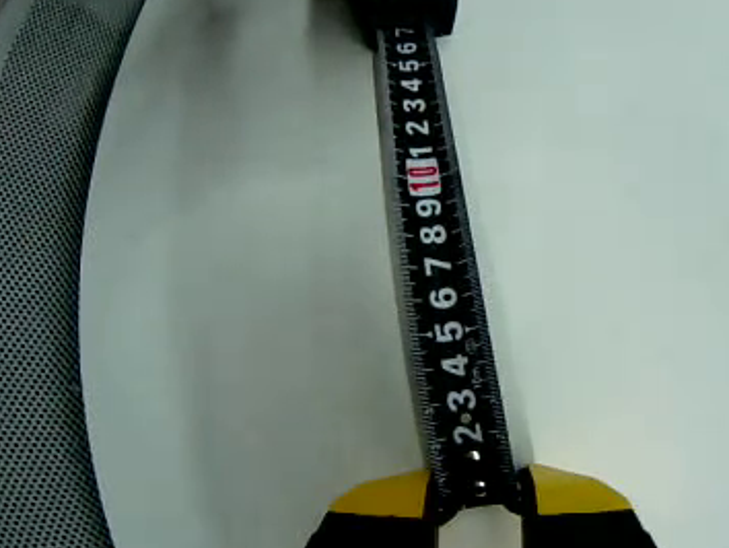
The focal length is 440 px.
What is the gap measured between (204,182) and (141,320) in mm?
64

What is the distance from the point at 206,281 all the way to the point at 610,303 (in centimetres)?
14.7

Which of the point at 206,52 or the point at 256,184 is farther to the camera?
the point at 206,52

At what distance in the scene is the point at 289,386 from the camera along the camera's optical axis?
0.15 meters

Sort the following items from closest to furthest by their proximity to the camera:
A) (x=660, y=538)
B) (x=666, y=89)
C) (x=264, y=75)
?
(x=660, y=538) → (x=666, y=89) → (x=264, y=75)

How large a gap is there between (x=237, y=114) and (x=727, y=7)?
247 millimetres

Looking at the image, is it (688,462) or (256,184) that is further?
(256,184)

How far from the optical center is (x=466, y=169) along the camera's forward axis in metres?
0.15

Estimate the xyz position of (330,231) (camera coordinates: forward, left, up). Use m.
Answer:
(0.154, 0.012, 0.015)

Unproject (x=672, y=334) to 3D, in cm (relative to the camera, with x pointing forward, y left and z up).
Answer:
(11.4, -9.8, -2.1)

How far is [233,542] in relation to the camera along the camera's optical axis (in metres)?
0.14

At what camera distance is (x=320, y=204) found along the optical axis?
0.16m

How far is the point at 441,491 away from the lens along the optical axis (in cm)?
10.8

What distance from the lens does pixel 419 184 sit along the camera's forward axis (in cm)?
13.2

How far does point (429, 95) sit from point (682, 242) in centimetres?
10.2

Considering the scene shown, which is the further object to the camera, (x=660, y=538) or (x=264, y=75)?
(x=264, y=75)

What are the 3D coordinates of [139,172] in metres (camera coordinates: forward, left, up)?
(0.191, 0.114, 0.047)

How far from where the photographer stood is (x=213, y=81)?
0.629ft

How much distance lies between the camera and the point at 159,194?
0.601ft

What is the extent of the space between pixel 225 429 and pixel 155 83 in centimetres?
18.0

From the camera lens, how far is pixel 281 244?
0.16 metres

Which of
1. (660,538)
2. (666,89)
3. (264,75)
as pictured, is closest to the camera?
(660,538)

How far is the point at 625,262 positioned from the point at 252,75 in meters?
0.18
